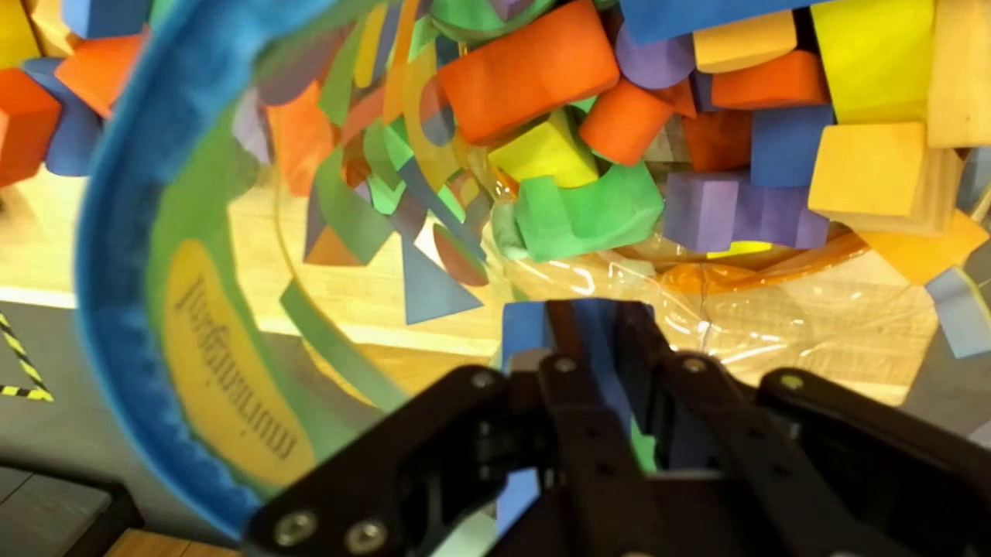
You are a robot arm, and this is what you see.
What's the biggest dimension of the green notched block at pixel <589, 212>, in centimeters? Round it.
8 centimetres
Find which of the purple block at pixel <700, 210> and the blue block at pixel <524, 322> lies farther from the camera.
the purple block
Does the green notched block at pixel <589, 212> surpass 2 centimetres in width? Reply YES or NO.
YES
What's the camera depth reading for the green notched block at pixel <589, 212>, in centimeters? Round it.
31 centimetres
